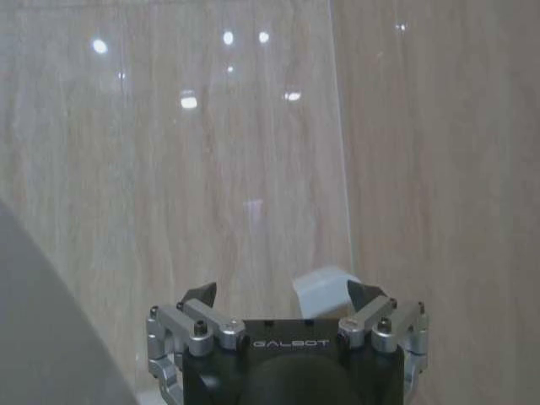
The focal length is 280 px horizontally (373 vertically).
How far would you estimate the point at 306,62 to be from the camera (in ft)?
1.762

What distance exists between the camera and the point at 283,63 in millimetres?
534

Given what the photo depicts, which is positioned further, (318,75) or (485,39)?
(318,75)

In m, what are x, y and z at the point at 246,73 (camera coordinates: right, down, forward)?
(-0.046, -0.194, 0.532)

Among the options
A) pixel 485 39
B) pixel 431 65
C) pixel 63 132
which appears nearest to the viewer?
pixel 485 39

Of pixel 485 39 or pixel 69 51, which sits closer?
pixel 485 39

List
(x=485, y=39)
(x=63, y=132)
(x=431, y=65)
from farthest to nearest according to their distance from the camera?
(x=63, y=132)
(x=431, y=65)
(x=485, y=39)

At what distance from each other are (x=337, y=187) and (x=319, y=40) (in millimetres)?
221

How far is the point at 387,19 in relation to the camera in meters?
0.373

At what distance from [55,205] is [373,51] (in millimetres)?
586

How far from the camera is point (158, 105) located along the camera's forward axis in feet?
1.708

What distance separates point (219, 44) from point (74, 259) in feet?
1.332

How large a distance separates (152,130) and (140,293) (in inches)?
9.07

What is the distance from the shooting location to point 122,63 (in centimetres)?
51.8

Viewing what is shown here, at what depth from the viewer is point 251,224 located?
52.8 centimetres

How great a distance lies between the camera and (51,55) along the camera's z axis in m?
0.510

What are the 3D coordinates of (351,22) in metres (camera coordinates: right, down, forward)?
(0.140, -0.241, 0.473)

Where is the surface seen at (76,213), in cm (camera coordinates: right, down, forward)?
(-35.9, 0.9, 50.8)

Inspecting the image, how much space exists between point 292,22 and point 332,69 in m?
0.104

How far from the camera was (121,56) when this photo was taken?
518 mm

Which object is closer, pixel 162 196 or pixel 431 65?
pixel 431 65

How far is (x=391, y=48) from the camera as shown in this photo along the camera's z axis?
367 mm

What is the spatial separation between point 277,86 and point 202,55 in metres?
0.151
